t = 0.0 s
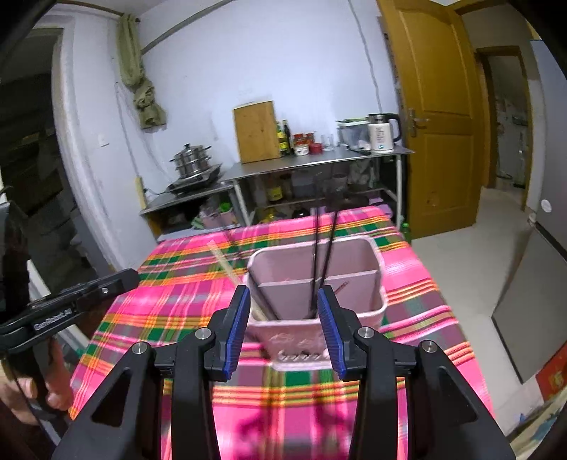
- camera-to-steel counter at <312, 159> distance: 127 cm
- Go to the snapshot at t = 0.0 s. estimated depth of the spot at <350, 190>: 150 cm
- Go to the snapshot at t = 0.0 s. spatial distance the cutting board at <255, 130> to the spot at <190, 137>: 56 cm
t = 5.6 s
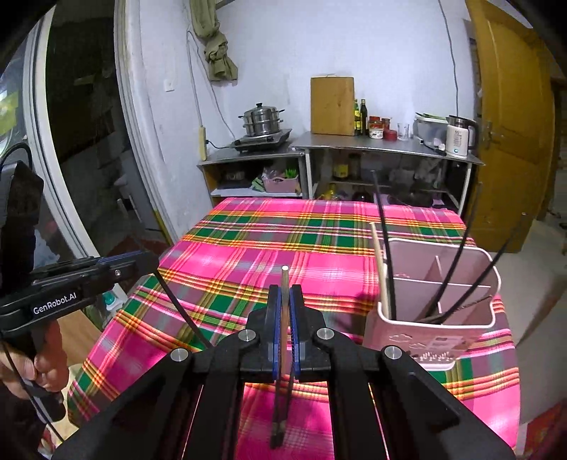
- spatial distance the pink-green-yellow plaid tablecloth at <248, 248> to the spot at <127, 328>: 32 cm
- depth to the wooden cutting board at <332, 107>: 131 cm
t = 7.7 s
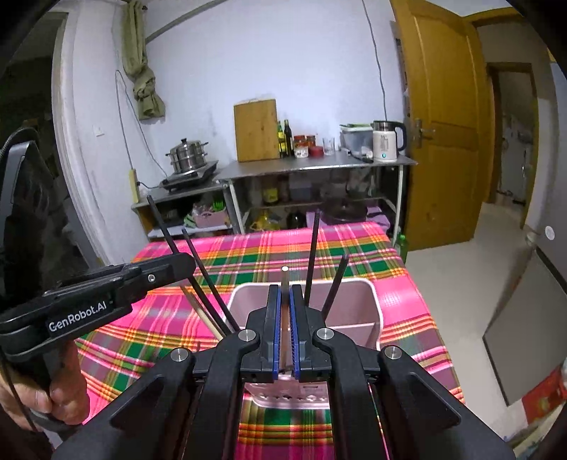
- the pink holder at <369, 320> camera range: 20 cm
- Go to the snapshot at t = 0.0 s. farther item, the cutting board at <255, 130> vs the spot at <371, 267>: The cutting board at <255, 130>
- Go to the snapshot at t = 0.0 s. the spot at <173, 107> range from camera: 138 cm
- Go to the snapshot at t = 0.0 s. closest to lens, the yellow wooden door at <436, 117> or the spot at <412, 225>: The yellow wooden door at <436, 117>
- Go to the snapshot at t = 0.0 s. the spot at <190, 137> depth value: 153 cm
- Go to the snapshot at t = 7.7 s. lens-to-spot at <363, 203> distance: 141 cm
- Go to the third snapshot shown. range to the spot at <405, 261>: 139 cm
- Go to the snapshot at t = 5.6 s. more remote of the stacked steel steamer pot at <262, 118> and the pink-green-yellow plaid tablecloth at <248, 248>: The stacked steel steamer pot
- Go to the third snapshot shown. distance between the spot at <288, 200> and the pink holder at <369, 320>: 143 cm
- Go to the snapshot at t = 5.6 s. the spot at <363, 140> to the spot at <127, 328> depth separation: 90 cm
